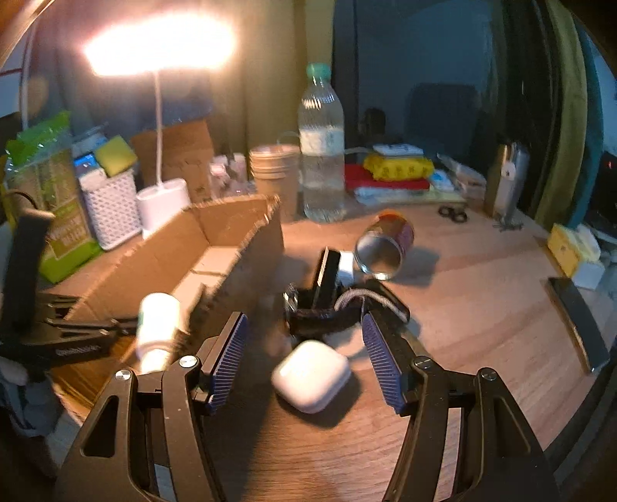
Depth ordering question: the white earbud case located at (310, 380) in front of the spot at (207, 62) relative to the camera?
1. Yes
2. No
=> 1
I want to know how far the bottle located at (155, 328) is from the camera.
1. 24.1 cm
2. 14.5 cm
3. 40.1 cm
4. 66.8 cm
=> 2
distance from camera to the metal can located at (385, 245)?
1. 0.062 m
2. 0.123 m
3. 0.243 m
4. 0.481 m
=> 3
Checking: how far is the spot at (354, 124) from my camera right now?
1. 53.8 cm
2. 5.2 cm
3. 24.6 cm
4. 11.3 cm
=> 1
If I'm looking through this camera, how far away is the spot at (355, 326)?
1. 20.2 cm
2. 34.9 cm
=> 1
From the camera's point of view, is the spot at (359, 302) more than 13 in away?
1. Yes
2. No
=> 2
